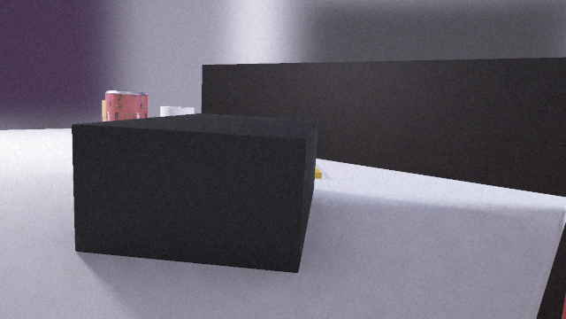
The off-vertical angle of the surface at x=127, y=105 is 0 deg.
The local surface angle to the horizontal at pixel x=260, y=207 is 90 deg.
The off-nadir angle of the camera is 82 deg.
